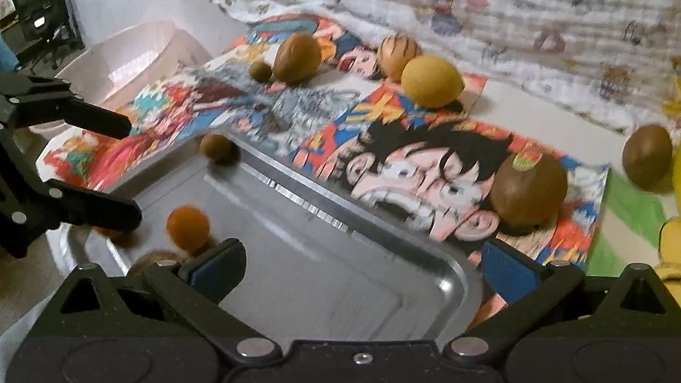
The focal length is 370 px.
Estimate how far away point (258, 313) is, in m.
0.212
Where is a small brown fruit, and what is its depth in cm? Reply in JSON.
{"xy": [648, 148], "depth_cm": 25.0}
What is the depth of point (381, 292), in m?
0.223
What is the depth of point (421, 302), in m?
0.215
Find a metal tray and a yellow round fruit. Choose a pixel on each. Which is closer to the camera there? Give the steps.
Metal tray: at (333, 270), depth: about 23.8 cm
Yellow round fruit: at (431, 80), depth: about 35.5 cm
Depths: 23.8 < 35.5
Closer: metal tray
